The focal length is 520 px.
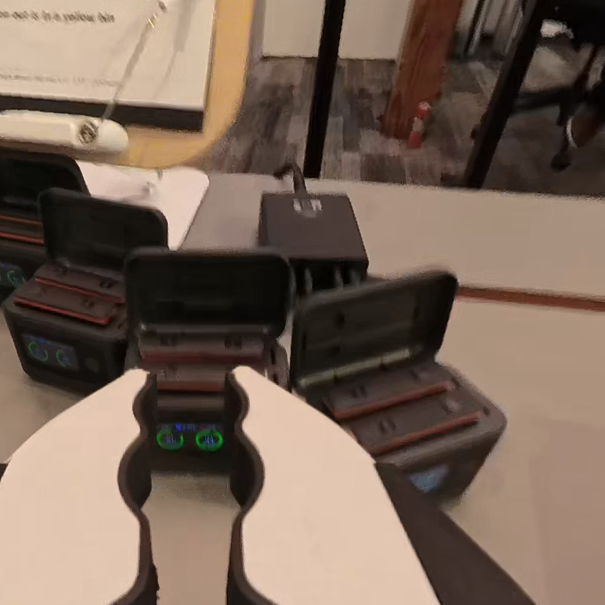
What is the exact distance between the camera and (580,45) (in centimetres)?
253.9

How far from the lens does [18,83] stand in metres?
0.303

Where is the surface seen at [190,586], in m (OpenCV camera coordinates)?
(-0.046, 0.118, 0.191)

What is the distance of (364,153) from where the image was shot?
2544 millimetres

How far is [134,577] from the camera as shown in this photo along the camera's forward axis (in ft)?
0.206

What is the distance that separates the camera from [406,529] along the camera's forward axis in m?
0.080

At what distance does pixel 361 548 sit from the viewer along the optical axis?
0.075 m

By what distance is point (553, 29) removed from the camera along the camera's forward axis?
4396mm

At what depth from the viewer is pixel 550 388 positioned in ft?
1.073

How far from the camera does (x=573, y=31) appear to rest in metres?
2.539

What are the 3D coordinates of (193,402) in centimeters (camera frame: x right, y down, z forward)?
(-4.8, 4.4, 21.3)
